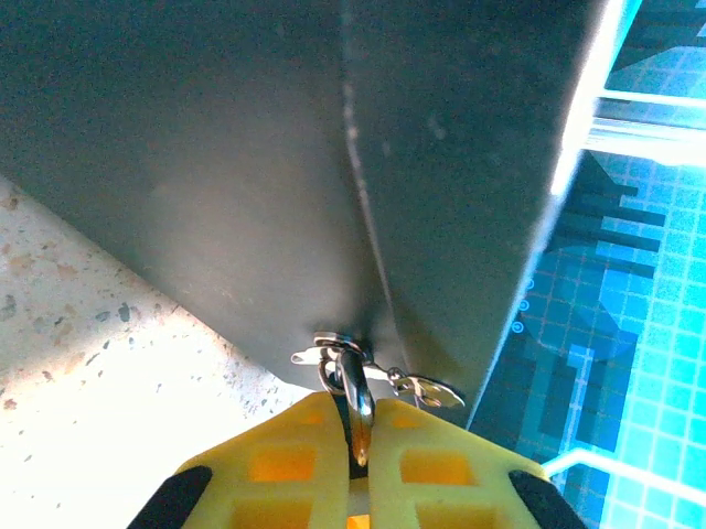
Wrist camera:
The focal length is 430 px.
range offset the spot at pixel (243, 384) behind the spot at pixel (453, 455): 9.6 centimetres
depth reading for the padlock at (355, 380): 8.2 centimetres
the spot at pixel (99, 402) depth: 10.2 centimetres
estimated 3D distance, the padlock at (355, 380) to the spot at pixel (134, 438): 7.3 centimetres
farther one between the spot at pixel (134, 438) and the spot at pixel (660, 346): the spot at pixel (660, 346)
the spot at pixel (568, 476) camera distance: 61.5 centimetres
